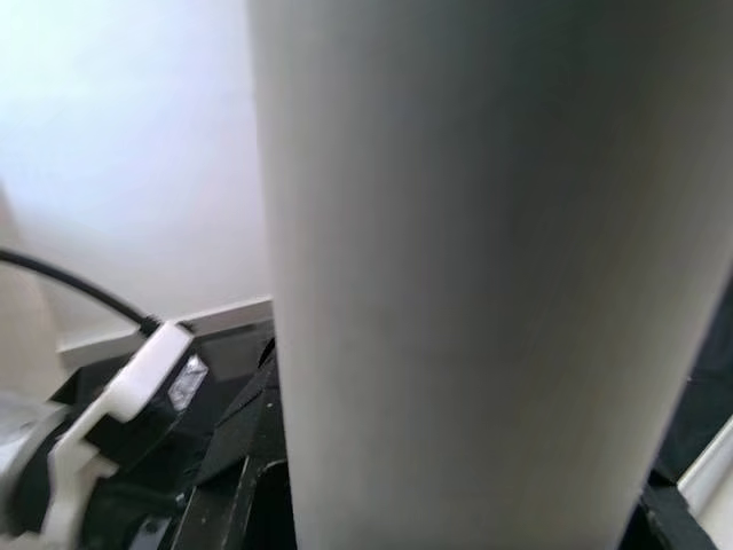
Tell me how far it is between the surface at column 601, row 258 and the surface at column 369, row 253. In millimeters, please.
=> approximately 22mm
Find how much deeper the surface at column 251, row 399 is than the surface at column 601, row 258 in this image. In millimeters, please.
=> approximately 31mm
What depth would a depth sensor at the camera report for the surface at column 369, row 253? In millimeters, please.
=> approximately 47mm
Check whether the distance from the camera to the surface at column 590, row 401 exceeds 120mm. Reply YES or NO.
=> NO
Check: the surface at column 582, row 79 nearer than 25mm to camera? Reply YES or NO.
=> NO
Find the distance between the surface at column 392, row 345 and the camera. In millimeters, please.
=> approximately 49mm
